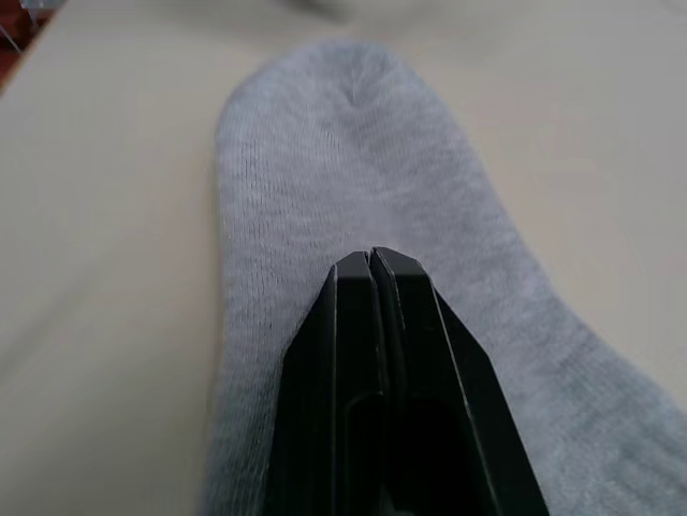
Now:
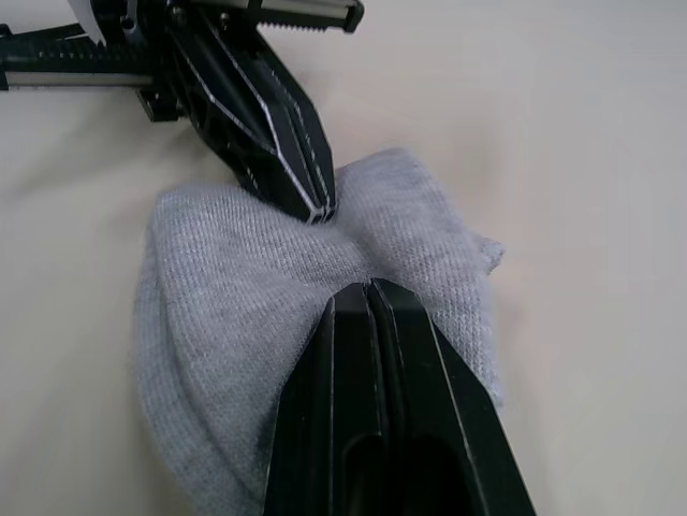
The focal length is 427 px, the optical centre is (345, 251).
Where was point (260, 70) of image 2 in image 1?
moved
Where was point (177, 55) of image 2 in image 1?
moved
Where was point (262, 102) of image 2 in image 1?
moved
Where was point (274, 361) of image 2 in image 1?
moved
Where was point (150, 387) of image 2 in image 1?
moved
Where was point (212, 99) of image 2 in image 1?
moved
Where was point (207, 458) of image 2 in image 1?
moved
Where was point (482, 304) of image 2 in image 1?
moved
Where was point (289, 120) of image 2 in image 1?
moved
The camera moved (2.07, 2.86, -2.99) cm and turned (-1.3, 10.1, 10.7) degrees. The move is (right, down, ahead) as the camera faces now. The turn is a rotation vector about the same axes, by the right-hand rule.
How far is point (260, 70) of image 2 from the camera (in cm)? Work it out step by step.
Same point in image 1: it moved, so can't triangulate
Depth by eye ~ 11.8 cm
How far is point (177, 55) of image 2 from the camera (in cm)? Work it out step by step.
Same point in image 1: it moved, so can't triangulate
Depth by eye ~ 11.9 cm
